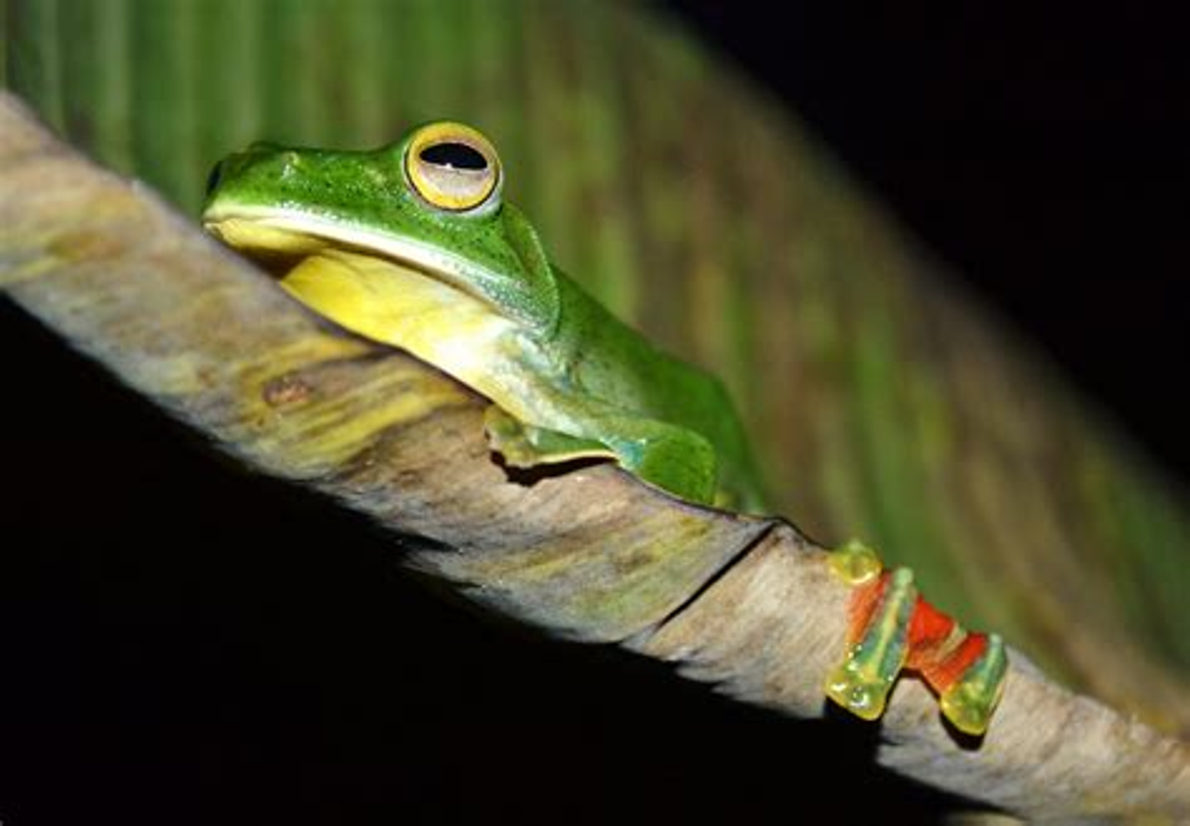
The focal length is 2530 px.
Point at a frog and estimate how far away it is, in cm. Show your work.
Position in the image: (520, 340)
Opposite edges: (257, 144), (995, 694)
Span in the image = √((995 - 257)² + (694 - 144)²) = 920 px
Real span ≈ 8.3 cm
Depth = focal length × real span / span in the image = 2530 × 8.3 / 920 = 22.8 cm
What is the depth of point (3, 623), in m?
0.22
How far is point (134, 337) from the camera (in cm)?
15.1
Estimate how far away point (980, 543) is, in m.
0.31
